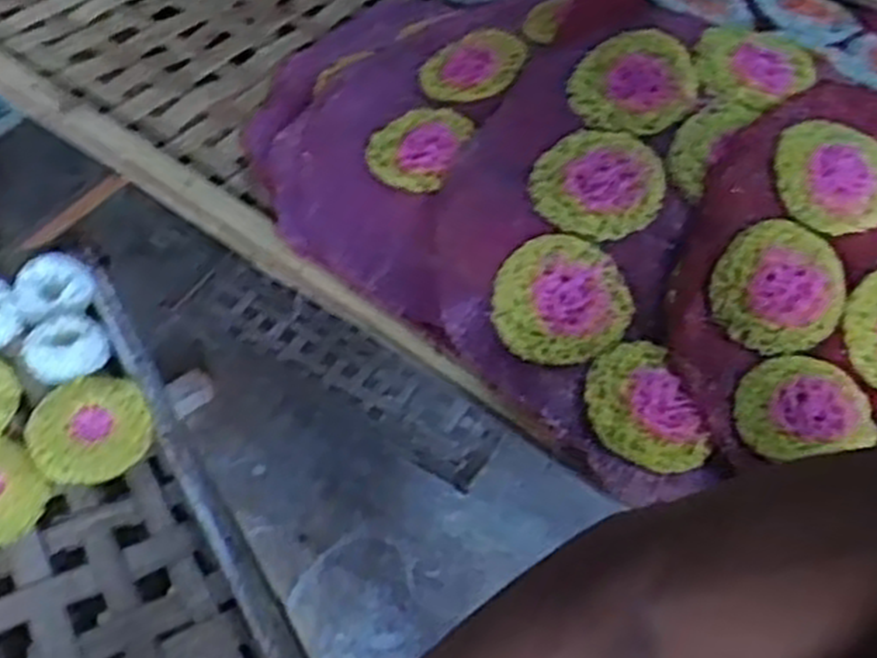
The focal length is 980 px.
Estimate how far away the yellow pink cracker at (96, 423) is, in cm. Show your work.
Edges: (23, 431), (154, 431)
Physical size ≈ 8.3 cm
Size in pixels = 154 - 23 = 131 px
Depth = focal length × physical size / size in pixels = 980 × 8.3 / 131 = 62.1 cm
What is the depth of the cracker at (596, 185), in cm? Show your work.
Edges: (527, 185), (666, 185)
Physical size ≈ 8.7 cm
Size in pixels = 666 - 527 = 139 px
Depth = focal length × physical size / size in pixels = 980 × 8.7 / 139 = 61.3 cm
